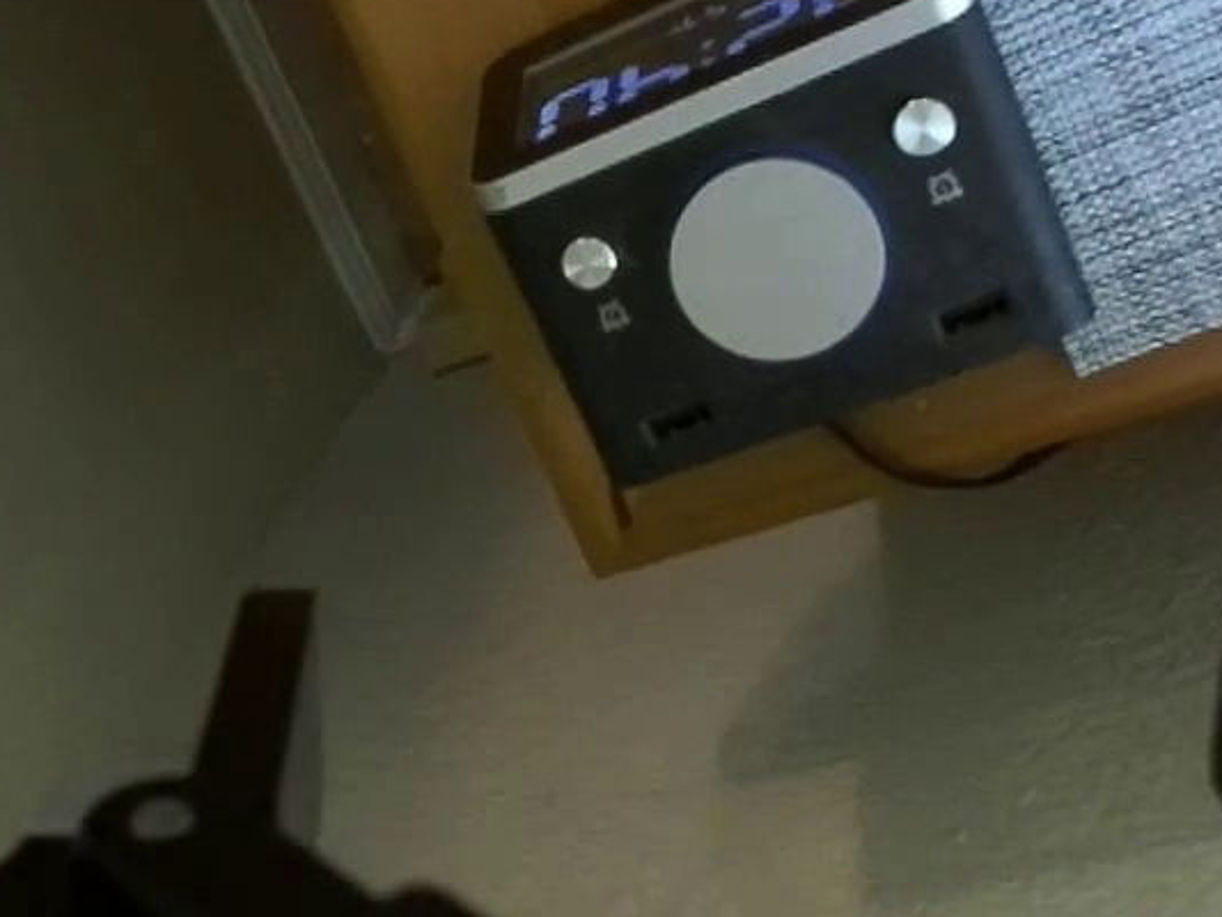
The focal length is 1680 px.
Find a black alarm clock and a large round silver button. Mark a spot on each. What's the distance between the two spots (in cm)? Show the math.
Black alarm clock: pixel (796, 129), depth: about 30.0 cm
Large round silver button: pixel (778, 262), depth: about 30.8 cm
Difference across the image: about 2.3 cm
Depth difference = 30.8 - 30.0 = 0.8 cm
Distance = sqrt(difference across the image^2 + depth difference^2) = sqrt(2.3^2 + 0.8^2) = 2.4 cm
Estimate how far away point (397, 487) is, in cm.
75.3
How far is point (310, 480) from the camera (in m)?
0.816
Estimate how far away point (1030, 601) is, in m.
0.465
